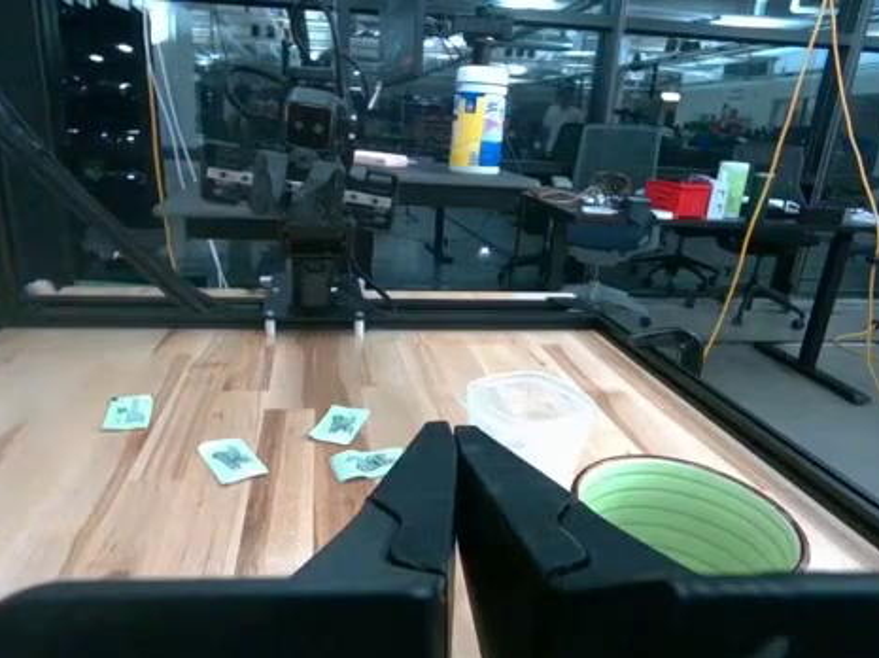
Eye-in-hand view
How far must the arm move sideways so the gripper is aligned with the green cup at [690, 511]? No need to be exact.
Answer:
5 in right.
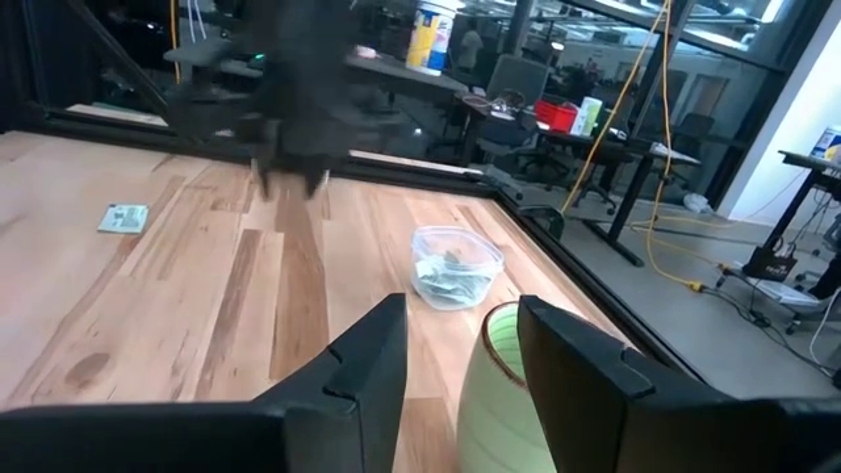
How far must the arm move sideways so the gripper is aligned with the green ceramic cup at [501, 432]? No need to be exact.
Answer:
1 in right.
